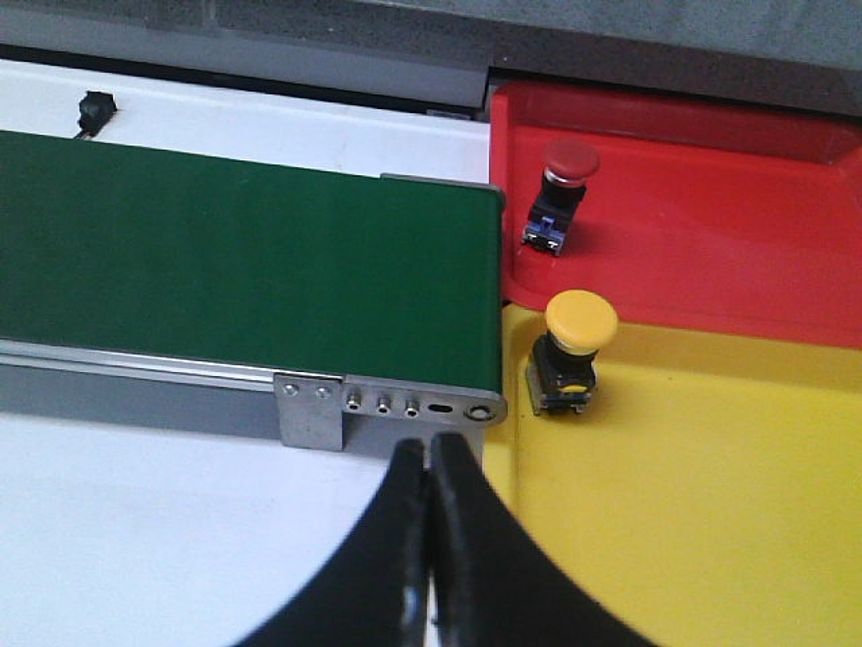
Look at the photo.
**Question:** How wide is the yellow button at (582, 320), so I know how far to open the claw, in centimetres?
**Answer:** 3.7 cm

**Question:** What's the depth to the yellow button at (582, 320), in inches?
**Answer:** 13.6 in

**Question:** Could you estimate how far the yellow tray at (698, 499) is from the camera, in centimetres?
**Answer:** 36.7 cm

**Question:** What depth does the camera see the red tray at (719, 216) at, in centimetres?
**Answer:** 52.4 cm

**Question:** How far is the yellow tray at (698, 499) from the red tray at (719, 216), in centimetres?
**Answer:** 25.0 cm

